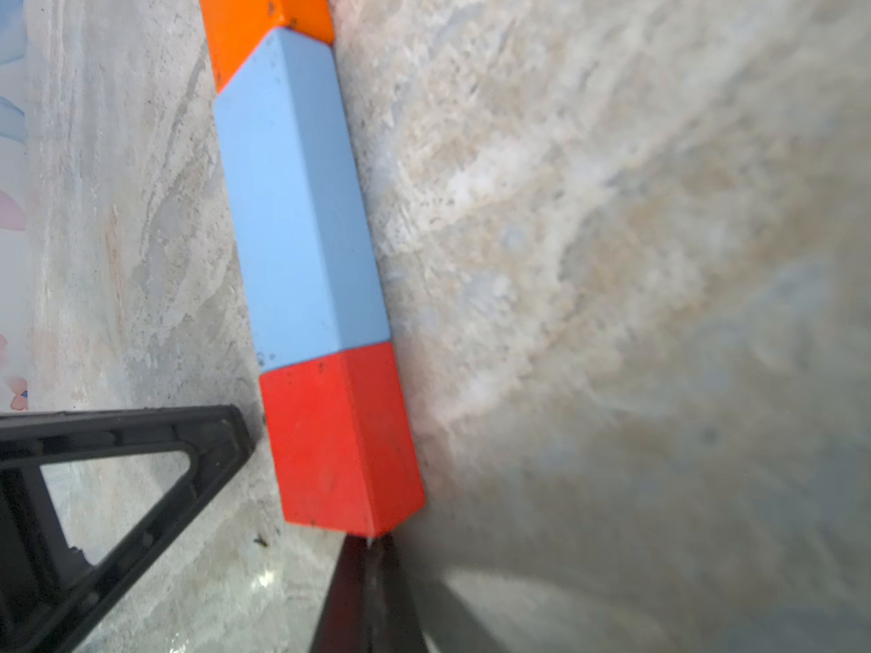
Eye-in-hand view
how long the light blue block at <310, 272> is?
5.9cm
